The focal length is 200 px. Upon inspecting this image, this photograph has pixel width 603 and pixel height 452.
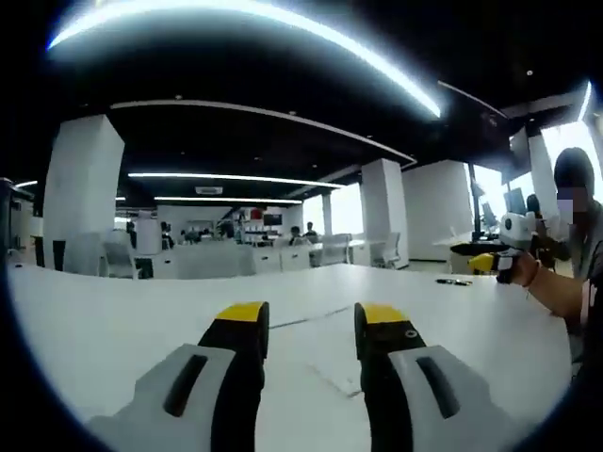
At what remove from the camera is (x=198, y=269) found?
92.5cm

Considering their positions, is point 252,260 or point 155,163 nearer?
point 252,260

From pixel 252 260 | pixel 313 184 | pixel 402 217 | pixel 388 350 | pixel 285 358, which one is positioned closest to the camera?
pixel 388 350

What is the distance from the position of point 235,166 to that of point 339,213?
299.0cm

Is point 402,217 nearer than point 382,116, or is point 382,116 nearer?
point 382,116

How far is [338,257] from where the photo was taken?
9.933ft

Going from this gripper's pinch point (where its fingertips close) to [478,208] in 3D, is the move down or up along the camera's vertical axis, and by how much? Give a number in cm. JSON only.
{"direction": "up", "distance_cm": 11.5}

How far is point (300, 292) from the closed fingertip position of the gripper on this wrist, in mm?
617

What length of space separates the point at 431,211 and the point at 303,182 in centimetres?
353.7

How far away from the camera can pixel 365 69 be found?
1.821 meters

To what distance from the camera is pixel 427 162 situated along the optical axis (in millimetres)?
4648

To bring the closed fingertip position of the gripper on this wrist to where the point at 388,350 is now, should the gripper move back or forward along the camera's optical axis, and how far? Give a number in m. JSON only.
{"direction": "back", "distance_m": 0.062}

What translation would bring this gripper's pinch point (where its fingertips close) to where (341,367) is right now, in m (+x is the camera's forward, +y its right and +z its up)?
(0.122, 0.054, -0.178)

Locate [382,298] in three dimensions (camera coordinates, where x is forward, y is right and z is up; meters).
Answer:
(0.563, 0.233, -0.245)

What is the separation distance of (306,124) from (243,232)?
321.0cm

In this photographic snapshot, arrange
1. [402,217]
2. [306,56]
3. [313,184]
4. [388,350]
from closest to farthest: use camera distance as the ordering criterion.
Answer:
1. [388,350]
2. [306,56]
3. [402,217]
4. [313,184]

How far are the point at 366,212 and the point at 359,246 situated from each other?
6.214ft

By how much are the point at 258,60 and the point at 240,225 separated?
416.0cm

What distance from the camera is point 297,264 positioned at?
262.4 cm

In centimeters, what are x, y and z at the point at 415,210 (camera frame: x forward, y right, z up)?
(496.3, 293.0, 28.5)

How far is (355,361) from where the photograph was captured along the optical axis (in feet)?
0.855

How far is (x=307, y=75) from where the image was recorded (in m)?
1.956

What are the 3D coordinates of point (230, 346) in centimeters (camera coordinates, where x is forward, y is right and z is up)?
(6.5, -3.2, -5.1)

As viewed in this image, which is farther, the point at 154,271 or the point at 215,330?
the point at 154,271

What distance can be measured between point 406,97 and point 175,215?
19.833 ft

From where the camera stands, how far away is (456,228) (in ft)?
12.907

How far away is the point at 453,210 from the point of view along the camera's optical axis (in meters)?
4.024
